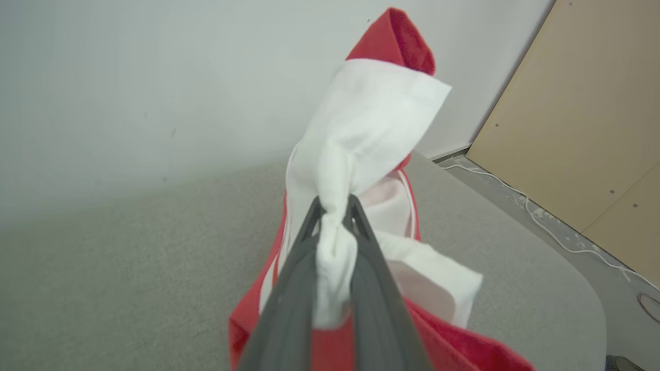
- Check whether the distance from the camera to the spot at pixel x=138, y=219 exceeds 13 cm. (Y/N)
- Y
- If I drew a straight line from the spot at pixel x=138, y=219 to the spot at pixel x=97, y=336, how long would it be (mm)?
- About 121 mm, straight-line.
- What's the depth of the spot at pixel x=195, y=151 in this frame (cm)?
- It's 45.1 cm away.
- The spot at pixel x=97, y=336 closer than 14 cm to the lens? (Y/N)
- N
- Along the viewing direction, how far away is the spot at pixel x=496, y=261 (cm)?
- Close to 33.8 cm.
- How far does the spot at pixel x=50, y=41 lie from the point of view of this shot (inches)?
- 10.3 in from the camera.
